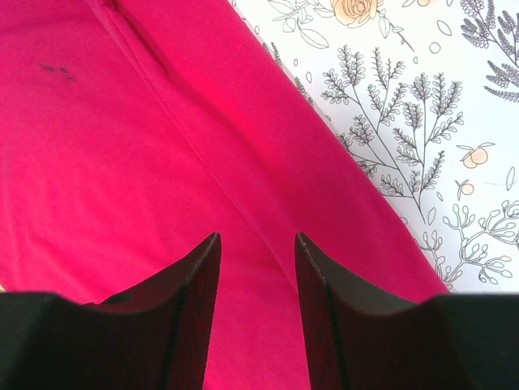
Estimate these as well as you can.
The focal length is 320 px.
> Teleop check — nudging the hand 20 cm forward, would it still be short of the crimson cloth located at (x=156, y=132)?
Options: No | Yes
No
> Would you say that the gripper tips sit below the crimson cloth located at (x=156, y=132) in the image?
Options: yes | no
yes
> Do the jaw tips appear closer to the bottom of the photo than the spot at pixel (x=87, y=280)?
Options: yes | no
no
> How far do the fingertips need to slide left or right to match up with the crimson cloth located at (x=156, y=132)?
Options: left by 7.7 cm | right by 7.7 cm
left by 7.7 cm
